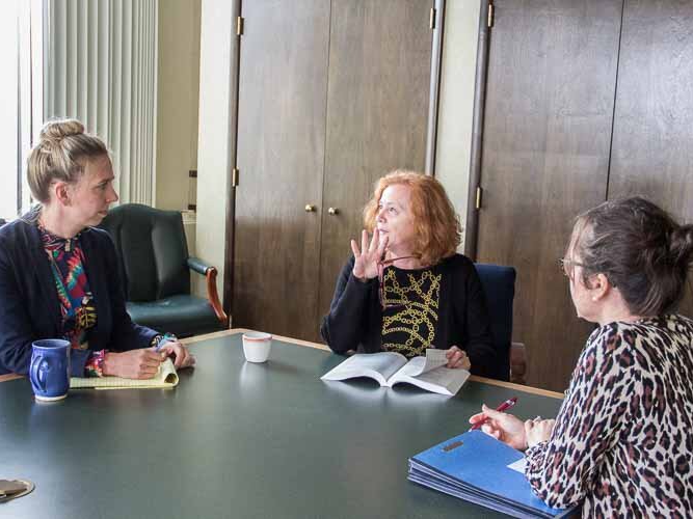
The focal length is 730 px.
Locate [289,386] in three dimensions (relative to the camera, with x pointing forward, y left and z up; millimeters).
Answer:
(1656, 129, -287)

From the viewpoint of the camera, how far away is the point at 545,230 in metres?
3.23

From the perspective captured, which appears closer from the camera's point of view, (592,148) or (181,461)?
(181,461)

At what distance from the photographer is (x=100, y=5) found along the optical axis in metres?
3.94

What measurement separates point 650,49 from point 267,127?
1992 mm

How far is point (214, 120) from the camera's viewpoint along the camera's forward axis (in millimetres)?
4270

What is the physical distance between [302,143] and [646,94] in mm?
1735

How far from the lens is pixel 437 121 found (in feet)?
11.5

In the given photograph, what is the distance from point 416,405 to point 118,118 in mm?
3127

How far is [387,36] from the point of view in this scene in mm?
3588

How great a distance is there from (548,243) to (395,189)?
3.94 ft

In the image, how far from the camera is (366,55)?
12.0 ft

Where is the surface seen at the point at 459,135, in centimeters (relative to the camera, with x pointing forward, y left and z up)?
(345, -53, 58)

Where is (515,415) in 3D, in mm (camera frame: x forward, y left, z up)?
(1557, -360, -332)

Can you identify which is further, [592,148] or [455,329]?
[592,148]

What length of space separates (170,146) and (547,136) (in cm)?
264

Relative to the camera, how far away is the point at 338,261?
12.6ft

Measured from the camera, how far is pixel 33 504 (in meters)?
1.02

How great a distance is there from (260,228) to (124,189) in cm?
84

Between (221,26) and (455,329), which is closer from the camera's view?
(455,329)

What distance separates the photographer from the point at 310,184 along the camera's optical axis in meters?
3.93

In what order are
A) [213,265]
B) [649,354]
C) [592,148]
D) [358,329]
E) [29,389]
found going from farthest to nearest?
[213,265]
[592,148]
[358,329]
[29,389]
[649,354]

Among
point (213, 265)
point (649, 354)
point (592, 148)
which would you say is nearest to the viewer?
point (649, 354)
